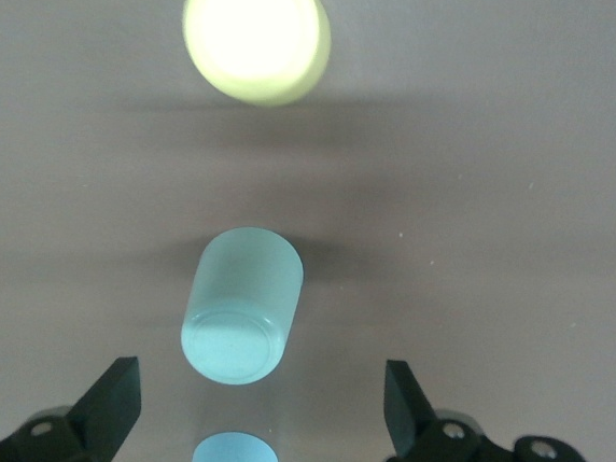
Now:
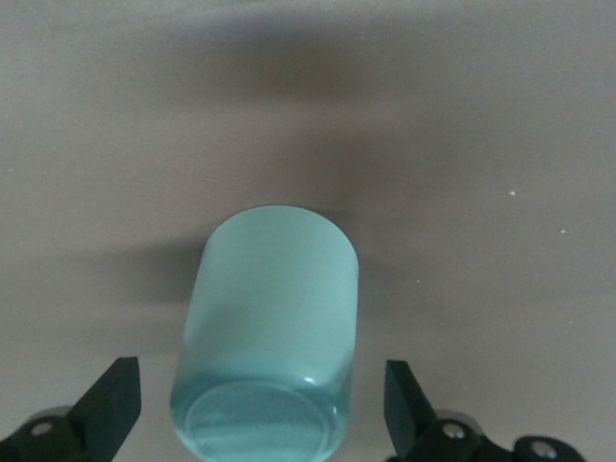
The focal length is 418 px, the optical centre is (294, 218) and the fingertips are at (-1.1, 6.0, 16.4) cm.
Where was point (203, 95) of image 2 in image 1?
[213, 151]
